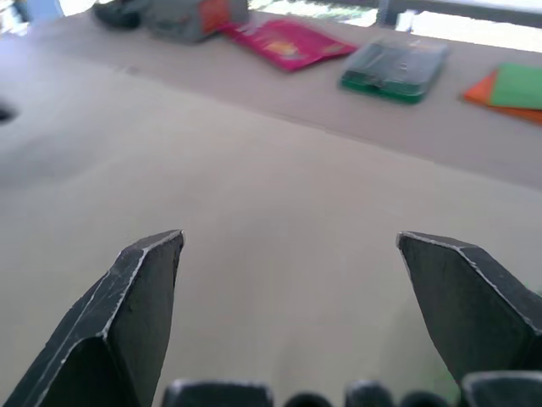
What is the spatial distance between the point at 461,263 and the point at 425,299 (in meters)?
0.021

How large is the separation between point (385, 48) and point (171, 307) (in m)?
0.490

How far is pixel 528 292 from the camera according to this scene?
0.062 m

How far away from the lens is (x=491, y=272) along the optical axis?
0.067 meters

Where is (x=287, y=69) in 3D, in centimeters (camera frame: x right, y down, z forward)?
(2.1, -17.6, 44.6)

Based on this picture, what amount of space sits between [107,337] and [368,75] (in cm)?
41.5

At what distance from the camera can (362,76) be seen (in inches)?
15.96

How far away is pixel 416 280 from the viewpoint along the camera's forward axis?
0.313ft

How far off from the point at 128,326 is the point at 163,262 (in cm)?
2.3

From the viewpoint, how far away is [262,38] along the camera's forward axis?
20.44 inches

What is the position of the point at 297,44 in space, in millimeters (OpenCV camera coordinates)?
(39, -237, 502)

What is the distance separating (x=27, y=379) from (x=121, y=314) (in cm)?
1.6

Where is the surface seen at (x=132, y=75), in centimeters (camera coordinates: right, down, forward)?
(-19.4, -17.3, 45.8)

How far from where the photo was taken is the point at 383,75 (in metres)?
0.402

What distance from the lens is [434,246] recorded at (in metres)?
0.085

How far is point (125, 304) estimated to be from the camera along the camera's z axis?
6.3 centimetres

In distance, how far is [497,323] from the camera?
0.063 metres
